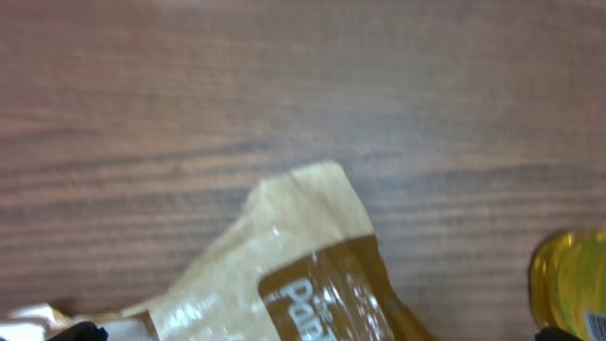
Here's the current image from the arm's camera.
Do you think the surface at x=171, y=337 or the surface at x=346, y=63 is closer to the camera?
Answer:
The surface at x=171, y=337
